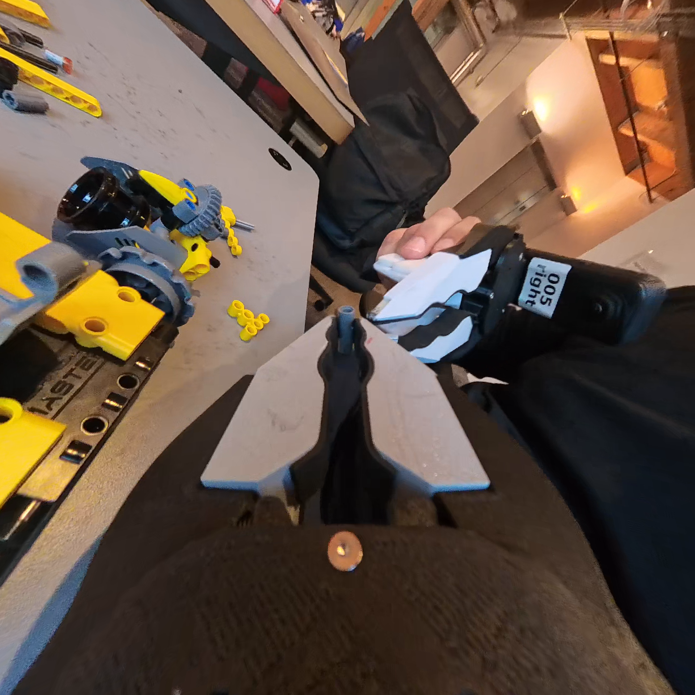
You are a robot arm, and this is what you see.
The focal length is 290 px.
How far into the scene is the yellow beam @ x=60, y=86, counting from the camera?
A. 171 millimeters
B. 244 millimeters
Answer: A.
How far into the scene is the tabletop @ x=157, y=123, counting from the camera?
A. 232 millimeters
B. 110 millimeters
Answer: A.
How far into the scene is the surface at x=406, y=437, counting from the camera?
A. 108 millimeters
B. 75 millimeters
C. 155 millimeters
Answer: B.
How far into the scene is the small dark grey pin @ x=346, y=322, counting from the camera?
A. 135 millimeters
B. 73 millimeters
C. 250 millimeters
D. 461 millimeters
Answer: A.
How far into the scene is the surface at x=493, y=242, counting from the camera?
A. 693 millimeters
B. 358 millimeters
C. 95 millimeters
D. 185 millimeters
Answer: D.
How far into the scene is the surface at x=85, y=145, counting from the camera?
A. 349 millimeters
B. 171 millimeters
Answer: B.
